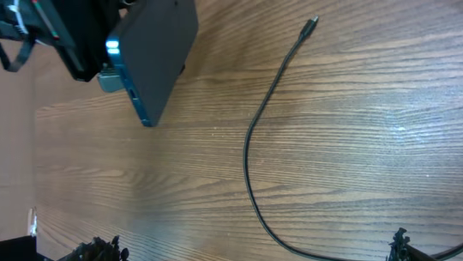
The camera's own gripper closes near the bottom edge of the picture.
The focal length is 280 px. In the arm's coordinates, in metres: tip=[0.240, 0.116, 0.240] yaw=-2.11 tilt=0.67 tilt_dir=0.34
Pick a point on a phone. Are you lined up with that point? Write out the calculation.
Phone: pixel (150, 39)
Going straight down, the gripper lands at: (374, 181)
Gap right in the image ≈ -0.125 m
Gap up in the image ≈ 0.117 m
Image right, in the arm's axes = (cos(yaw), sin(yaw)) = (cos(-2.11), sin(-2.11)) = (-0.513, -0.858)
Image up, in the arm's axes = (-sin(yaw), cos(yaw)) = (0.858, -0.513)
Move = gap right × image right + gap up × image up = -0.125 × (-0.513, -0.858) + 0.117 × (0.858, -0.513) = (0.165, 0.047) m
Goal = tip + move = (0.240, 0.116) + (0.165, 0.047) = (0.405, 0.163) m
Length of the move = √(0.165² + 0.047²) = 0.172 m
Lined up (within 0.02 m)? 0.172 ≥ 0.02, so no
